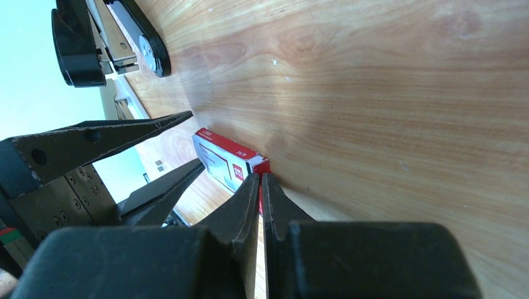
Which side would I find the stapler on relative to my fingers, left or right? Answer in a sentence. To reach the stapler, the hand has to go left.
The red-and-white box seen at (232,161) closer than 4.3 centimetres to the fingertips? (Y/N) Y
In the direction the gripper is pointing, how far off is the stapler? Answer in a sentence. Projected onto the approach axis, the distance from the fingertips to the stapler comes to 8.7 centimetres.
